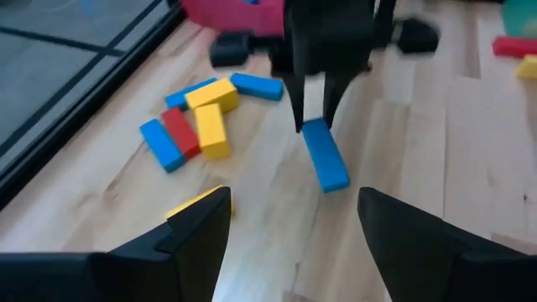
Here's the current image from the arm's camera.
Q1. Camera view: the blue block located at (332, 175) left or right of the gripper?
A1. right

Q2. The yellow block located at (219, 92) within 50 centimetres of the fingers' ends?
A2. yes

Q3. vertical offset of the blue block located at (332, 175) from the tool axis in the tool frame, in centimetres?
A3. down 4.4 centimetres

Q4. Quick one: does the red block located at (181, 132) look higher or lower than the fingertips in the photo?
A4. higher

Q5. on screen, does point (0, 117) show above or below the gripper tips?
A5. above

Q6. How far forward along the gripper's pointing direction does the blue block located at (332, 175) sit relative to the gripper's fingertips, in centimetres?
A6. 12.1 centimetres

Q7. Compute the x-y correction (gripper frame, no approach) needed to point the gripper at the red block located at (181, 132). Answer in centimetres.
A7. left 11.9 centimetres, down 3.4 centimetres

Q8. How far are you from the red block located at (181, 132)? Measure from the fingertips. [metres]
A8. 0.254 metres

